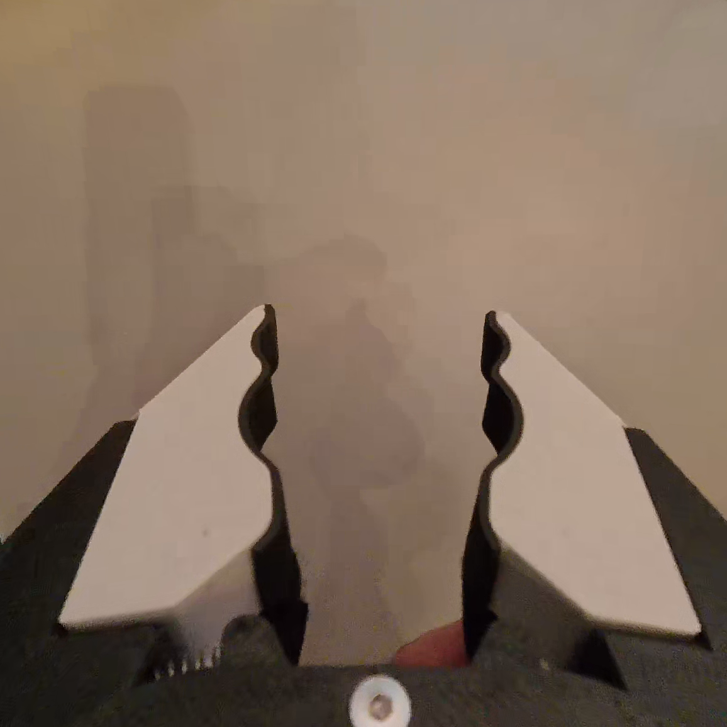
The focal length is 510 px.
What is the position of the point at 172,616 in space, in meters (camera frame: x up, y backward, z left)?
(-0.031, -0.062, 0.023)

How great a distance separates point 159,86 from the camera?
27.4 centimetres

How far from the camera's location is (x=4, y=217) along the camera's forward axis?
9.73 inches

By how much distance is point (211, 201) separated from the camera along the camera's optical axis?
0.247 meters

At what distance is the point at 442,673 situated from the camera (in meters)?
0.052

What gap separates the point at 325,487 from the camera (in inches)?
7.77

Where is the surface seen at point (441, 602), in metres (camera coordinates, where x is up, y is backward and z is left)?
(-0.085, -0.181, -0.028)

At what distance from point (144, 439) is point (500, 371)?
0.069 meters

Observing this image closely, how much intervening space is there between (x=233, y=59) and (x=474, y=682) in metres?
0.314

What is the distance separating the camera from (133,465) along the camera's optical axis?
0.271 feet

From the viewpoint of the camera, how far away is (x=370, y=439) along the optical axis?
0.666 feet

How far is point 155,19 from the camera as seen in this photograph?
0.292 m

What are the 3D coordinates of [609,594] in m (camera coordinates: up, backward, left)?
(-0.029, -0.063, -0.031)

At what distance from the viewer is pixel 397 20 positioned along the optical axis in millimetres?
286
